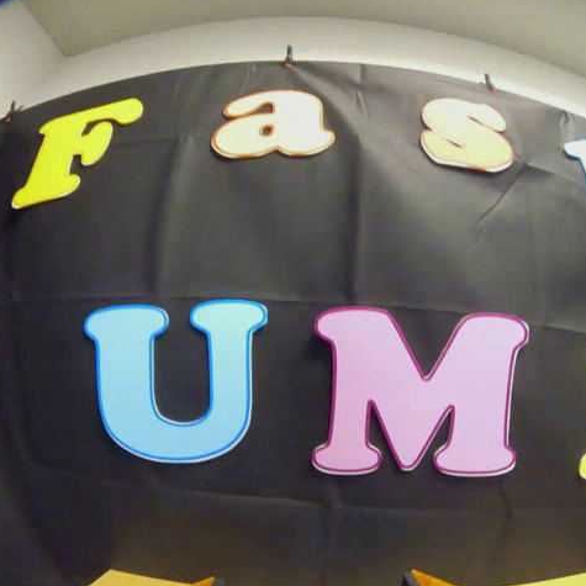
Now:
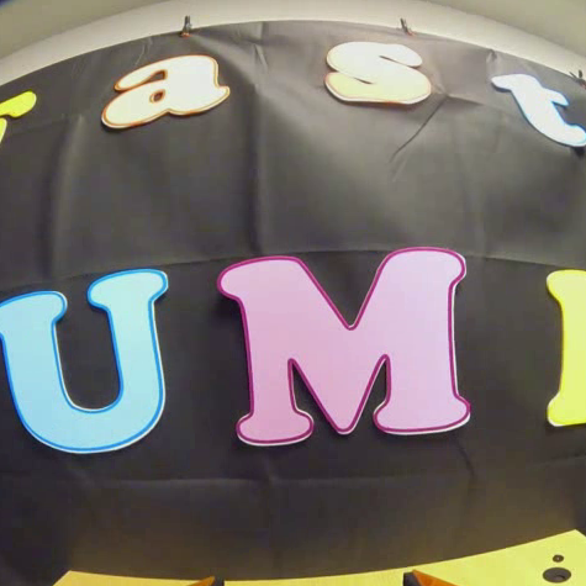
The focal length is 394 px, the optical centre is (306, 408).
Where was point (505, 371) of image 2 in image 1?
[548, 428]
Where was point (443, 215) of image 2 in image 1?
[513, 283]
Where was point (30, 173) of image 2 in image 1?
[138, 186]
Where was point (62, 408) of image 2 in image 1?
[148, 418]
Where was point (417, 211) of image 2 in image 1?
[492, 278]
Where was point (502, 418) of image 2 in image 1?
[541, 468]
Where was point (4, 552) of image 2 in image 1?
[46, 543]
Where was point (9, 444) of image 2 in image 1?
[82, 443]
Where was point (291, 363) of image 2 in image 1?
[370, 404]
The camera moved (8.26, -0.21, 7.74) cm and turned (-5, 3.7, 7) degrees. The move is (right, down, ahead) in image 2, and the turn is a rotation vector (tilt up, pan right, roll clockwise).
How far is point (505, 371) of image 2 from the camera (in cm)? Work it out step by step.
In image 1: (548, 428)
Lens distortion: too large to triangulate
Estimated depth: about 59.0 cm
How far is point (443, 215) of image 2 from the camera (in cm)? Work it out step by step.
In image 1: (513, 283)
Lens distortion: too large to triangulate
Estimated depth: about 54.1 cm
